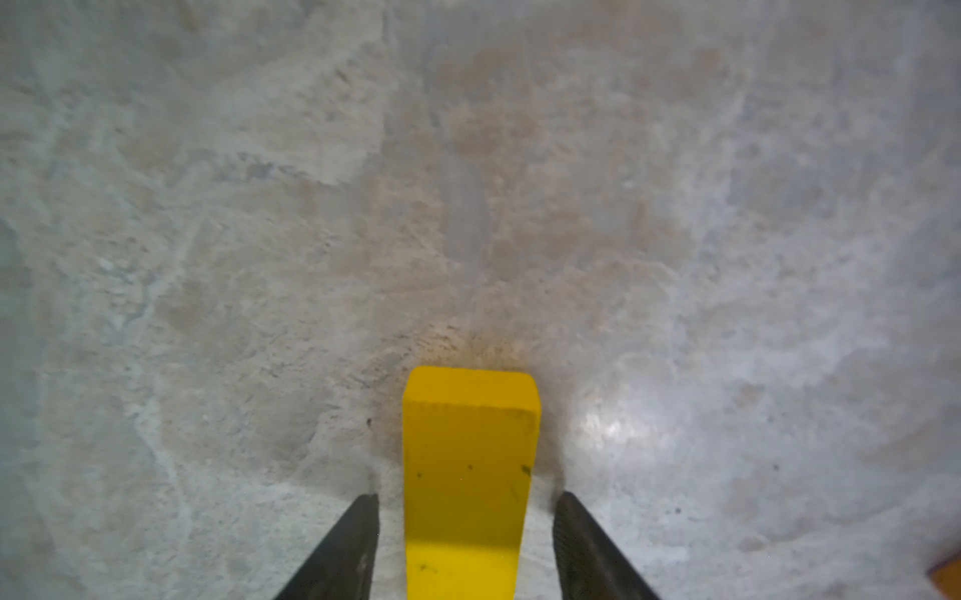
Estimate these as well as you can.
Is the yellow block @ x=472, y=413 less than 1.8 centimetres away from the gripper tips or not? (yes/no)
No.
